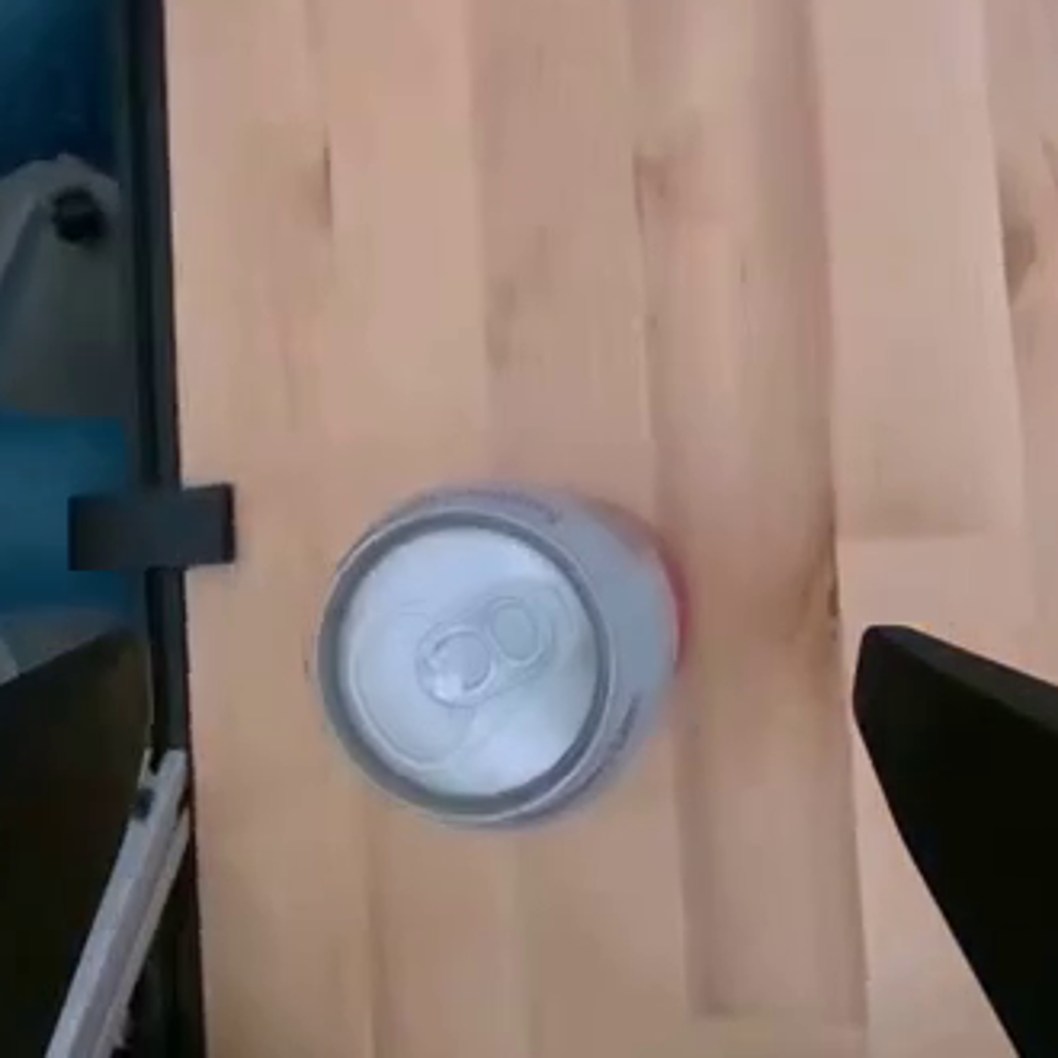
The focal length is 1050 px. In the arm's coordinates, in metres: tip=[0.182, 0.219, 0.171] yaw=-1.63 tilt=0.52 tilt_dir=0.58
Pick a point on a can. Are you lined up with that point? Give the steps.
Can: pixel (501, 636)
Going straight down, the gripper lands at: (609, 622)
Error right in the picture ≈ -0.017 m
Error up in the picture ≈ -0.002 m
Picture right, in the arm's axes = (cos(yaw), sin(yaw)) = (cos(-1.63), sin(-1.63)) = (-0.059, -0.998)
Picture up, in the arm's axes = (-sin(yaw), cos(yaw)) = (0.998, -0.059)
Move = error right * picture right + error up * picture up = -0.017 * (-0.059, -0.998) + (-0.002) * (0.998, -0.059) = (-0.001, 0.017) m
Goal = tip + move = (0.182, 0.219) + (-0.001, 0.017) = (0.181, 0.236) m
Length of the move = sqrt((-0.001)^2 + 0.017^2) = 0.017 m
Lined up (within 0.02 m)? 0.017 < 0.02, so yes
